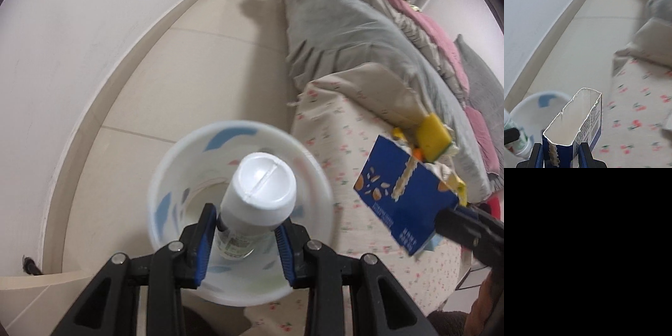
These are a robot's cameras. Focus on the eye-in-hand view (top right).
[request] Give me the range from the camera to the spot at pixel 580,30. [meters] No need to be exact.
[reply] Roughly 0.94 meters.
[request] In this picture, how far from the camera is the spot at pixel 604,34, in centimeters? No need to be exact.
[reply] Roughly 86 centimeters.
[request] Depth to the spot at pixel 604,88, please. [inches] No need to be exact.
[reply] Roughly 26 inches.
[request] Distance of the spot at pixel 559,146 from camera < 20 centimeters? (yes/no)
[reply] Yes.
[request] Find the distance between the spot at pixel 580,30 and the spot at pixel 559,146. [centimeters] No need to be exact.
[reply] Roughly 91 centimeters.
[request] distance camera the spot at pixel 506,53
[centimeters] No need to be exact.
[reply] Roughly 65 centimeters.
